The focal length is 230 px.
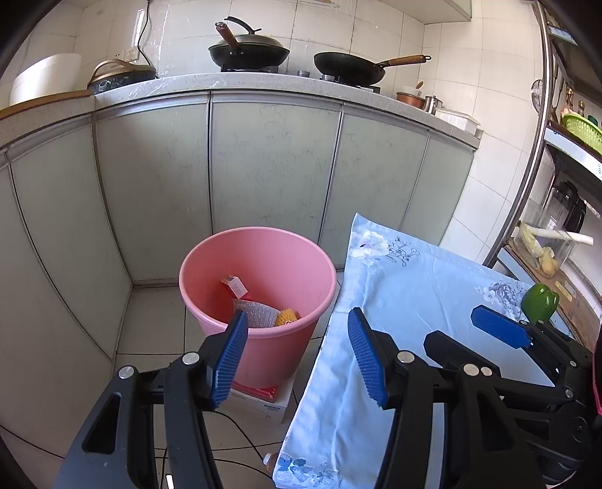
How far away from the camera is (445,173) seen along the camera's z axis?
860 millimetres

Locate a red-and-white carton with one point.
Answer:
(235, 286)

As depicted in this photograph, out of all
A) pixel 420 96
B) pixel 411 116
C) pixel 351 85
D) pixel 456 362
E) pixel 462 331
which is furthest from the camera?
pixel 420 96

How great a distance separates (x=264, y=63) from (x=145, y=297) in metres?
1.03

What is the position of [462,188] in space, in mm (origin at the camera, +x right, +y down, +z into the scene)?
(845, -345, 950)

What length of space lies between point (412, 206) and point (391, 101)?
18.92 inches

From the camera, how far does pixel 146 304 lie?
0.76 m

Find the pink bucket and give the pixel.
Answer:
[199, 297]

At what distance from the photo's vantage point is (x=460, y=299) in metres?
0.33

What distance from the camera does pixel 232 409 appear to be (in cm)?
52.2

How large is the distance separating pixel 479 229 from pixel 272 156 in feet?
3.33

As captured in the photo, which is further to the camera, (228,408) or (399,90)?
(399,90)

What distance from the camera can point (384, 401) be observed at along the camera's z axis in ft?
0.21

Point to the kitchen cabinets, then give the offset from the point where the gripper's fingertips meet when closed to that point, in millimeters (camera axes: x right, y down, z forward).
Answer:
(263,169), offset (-110, -297, 544)

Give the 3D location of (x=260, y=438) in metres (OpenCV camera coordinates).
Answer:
(-0.106, 0.499, 0.482)

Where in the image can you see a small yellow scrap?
[286, 318]

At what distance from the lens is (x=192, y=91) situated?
461 millimetres

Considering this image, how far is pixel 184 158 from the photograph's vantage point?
0.58m

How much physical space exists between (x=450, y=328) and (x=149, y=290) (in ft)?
3.30

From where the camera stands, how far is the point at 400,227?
0.99 meters

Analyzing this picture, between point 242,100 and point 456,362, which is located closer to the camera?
point 456,362
